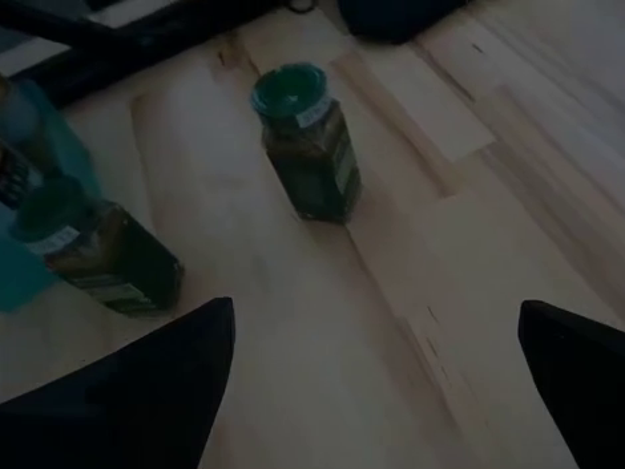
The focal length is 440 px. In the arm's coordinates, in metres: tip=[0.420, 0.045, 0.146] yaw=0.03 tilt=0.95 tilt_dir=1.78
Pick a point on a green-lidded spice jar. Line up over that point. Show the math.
Green-lidded spice jar: pixel (306, 133)
Spot straight below the gripper: (432, 424)
Error right in the image ≈ -0.048 m
Error up in the image ≈ 0.139 m
Image right, in the arm's axes = (cos(yaw), sin(yaw)) = (cos(0.03), sin(0.03)) = (1.000, 0.030)
Image up, in the arm's axes = (-sin(yaw), cos(yaw)) = (-0.030, 1.000)
Move = error right × image right + error up × image up = -0.048 × (1.000, 0.030) + 0.139 × (-0.030, 1.000) = (-0.052, 0.138) m
Target = tip + move = (0.420, 0.045) + (-0.052, 0.138) = (0.368, 0.183) m
Distance to move = √((-0.052)² + 0.138²) = 0.147 m
Lined up already (within 0.02 m)? 0.147 ≥ 0.02, so no
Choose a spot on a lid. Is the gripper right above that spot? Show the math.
Lid: pixel (52, 210)
Spot straight below the gripper: (432, 424)
Error right in the image ≈ -0.180 m
Error up in the image ≈ 0.093 m
Image right, in the arm's axes = (cos(yaw), sin(yaw)) = (cos(0.03), sin(0.03)) = (1.000, 0.030)
Image up, in the arm's axes = (-sin(yaw), cos(yaw)) = (-0.030, 1.000)
Move = error right × image right + error up × image up = -0.180 × (1.000, 0.030) + 0.093 × (-0.030, 1.000) = (-0.183, 0.088) m
Target = tip + move = (0.420, 0.045) + (-0.183, 0.088) = (0.237, 0.133) m
Distance to move = √((-0.183)² + 0.088²) = 0.203 m
Lined up (within 0.02 m)? 0.203 ≥ 0.02, so no
